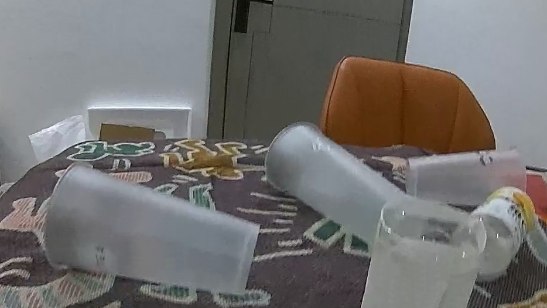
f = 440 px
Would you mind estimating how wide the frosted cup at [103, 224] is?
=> ~63mm
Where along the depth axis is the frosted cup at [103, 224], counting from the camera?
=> ~289mm
